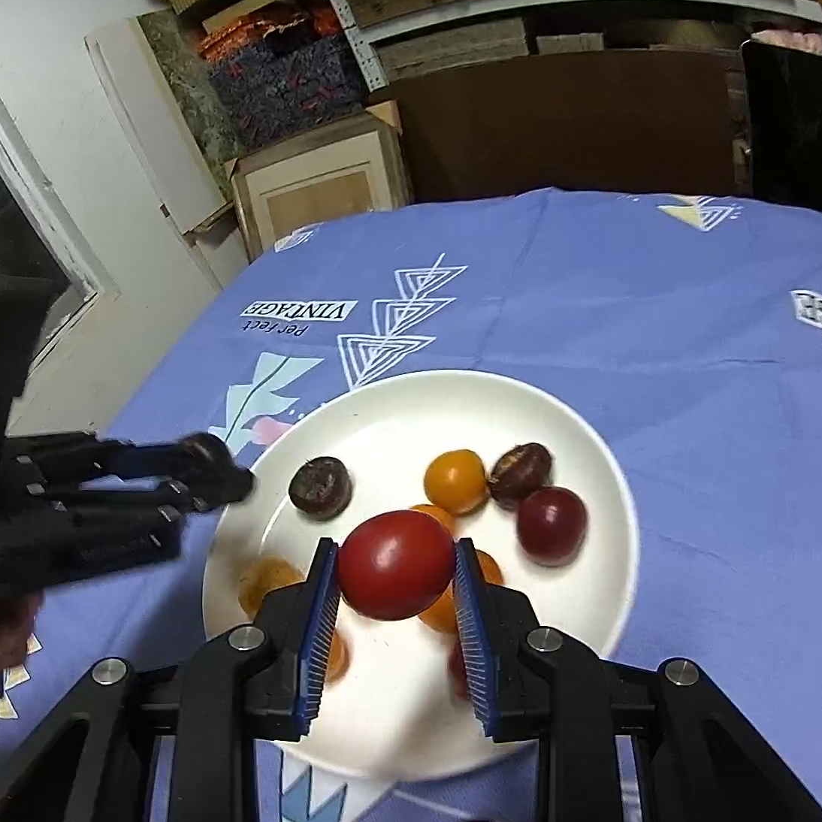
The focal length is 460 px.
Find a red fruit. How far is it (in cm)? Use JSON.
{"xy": [396, 559], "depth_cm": 10.6}
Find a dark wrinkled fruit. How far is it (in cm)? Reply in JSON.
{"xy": [521, 470], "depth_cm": 24.4}
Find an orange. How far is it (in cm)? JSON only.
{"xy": [454, 478], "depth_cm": 25.4}
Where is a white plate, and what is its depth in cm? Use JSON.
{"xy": [392, 722], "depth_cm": 20.5}
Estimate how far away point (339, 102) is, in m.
1.094
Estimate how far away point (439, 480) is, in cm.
25.8
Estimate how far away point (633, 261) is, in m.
0.384
